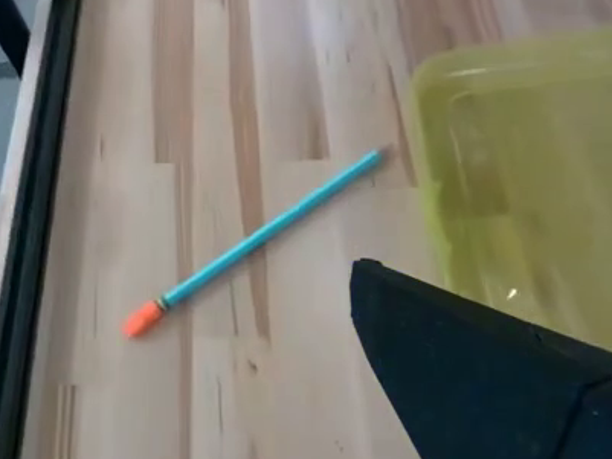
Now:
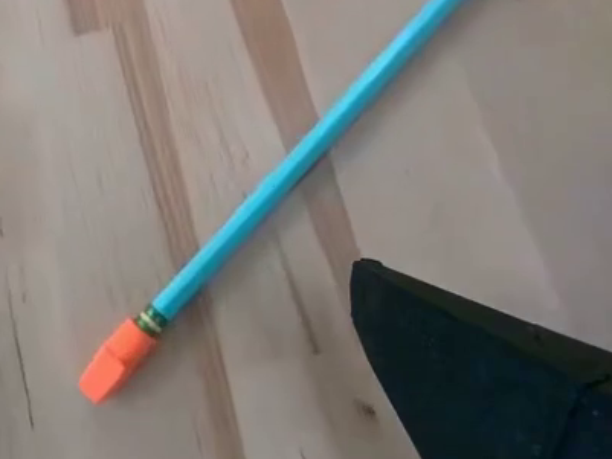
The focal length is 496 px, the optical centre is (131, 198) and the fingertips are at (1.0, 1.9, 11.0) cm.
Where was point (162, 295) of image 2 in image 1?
[169, 292]
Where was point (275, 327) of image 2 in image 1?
[220, 321]
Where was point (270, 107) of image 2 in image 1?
[243, 215]
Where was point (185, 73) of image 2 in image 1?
[204, 192]
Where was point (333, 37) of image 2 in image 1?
[281, 188]
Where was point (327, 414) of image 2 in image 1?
[234, 365]
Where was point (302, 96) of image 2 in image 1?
[260, 213]
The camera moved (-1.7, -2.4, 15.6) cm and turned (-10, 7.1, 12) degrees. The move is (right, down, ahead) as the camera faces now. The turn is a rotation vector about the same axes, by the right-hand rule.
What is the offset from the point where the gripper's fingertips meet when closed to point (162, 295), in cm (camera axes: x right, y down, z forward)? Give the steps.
Same point in image 1: (169, 292)
Lens distortion: small
Without the rotation = (169, 292) rotated by (10, -7.1, -12) degrees = (117, 201)
Parallax in y = 201 - 295 = -94 px
Pixels from centre = 201 - 198 = 3 px
Depth = (focal length × move down - pixels from centre × move ahead) / parallax = (496 × (-2.4) - 3 × 15.6) / (-94) = (-1190.4 - 46.8) / (-94) = -1237.2 / (-94) = 13.2 cm
Right of the camera = (x - centre x) × depth / focal length = (162 - 131) × 13.2 / 496 = 0.8 cm
Down from the camera = (y - centre y) × depth / focal length = (295 - 198) × 13.2 / 496 = 2.6 cm
Offset = (right, down, depth) - fingertips = (0.8, 2.6, 13.2) - (1.0, 1.9, 11.0) = (-0.2, 0.7, 2.2) cm
Between the fingers? no
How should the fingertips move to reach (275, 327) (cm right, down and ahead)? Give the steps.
Same point in image 1: (220, 321)
Lens distortion: small
Without the rotation = (220, 321) rotated by (10, -7.1, -12) degrees = (170, 217)
Parallax in y = 217 - 327 = -110 px
Pixels from centre = 217 - 198 = 19 px
Depth = (focal length × move down - pixels from centre × move ahead) / parallax = (496 × (-2.4) - 19 × 15.6) / (-110) = (-1190.4 - 296.4) / (-110) = -1486.8 / (-110) = 13.5 cm
Right of the camera = (x - centre x) × depth / focal length = (275 - 131) × 13.5 / 496 = 3.9 cm
Down from the camera = (y - centre y) × depth / focal length = (327 - 198) × 13.5 / 496 = 3.5 cm
Offset = (right, down, depth) - fingertips = (3.9, 3.5, 13.5) - (1.0, 1.9, 11.0) = (2.9, 1.6, 2.5) cm
Between the fingers? no
